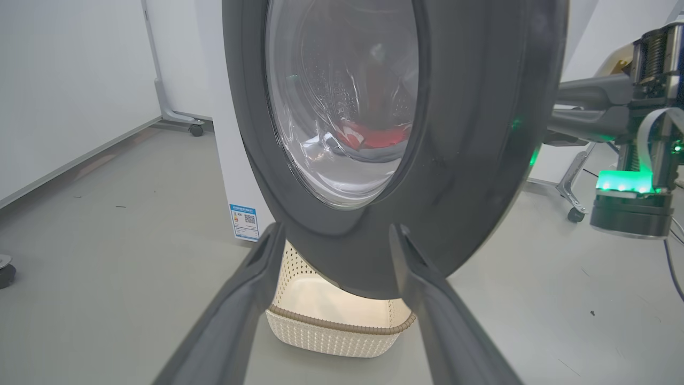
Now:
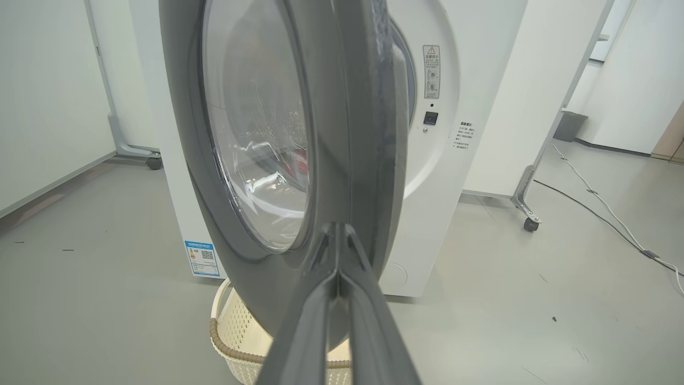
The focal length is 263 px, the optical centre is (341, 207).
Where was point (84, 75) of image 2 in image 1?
[133, 39]
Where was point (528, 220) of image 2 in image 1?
[573, 210]
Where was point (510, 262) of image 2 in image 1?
[549, 252]
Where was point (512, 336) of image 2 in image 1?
[547, 325]
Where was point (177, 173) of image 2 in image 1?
[226, 137]
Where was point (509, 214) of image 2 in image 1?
[552, 202]
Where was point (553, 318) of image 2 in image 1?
[592, 313]
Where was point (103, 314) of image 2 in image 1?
[154, 266]
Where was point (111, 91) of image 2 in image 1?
[158, 57]
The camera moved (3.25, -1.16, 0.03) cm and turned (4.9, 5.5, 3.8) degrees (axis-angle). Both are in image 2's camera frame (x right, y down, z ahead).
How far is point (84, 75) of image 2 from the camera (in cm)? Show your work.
Same point in image 1: (133, 39)
Lens distortion: too large to triangulate
Depth by eye ≈ 90.4 cm
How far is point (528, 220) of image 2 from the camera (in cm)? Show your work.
Same point in image 1: (573, 210)
Lens distortion: too large to triangulate
Depth by eye ≈ 109.7 cm
